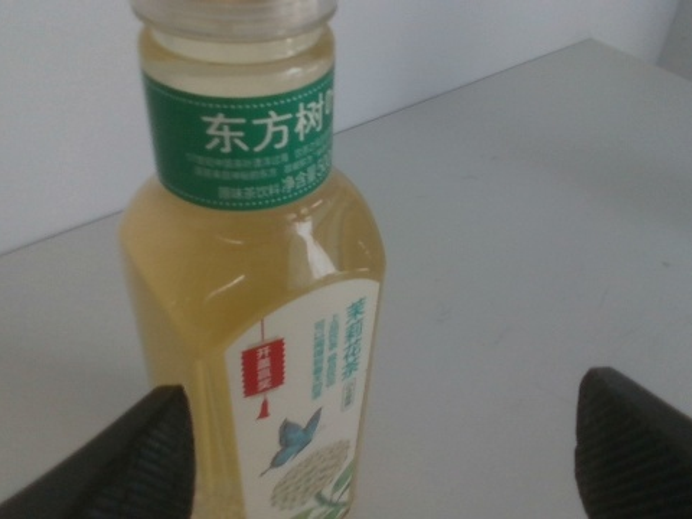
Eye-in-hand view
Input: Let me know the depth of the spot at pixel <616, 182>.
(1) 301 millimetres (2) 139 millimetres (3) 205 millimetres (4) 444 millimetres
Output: 4
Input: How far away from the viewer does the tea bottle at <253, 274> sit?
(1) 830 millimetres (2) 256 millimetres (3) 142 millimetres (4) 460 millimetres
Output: 3
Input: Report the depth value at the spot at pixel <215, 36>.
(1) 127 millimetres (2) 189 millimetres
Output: 1
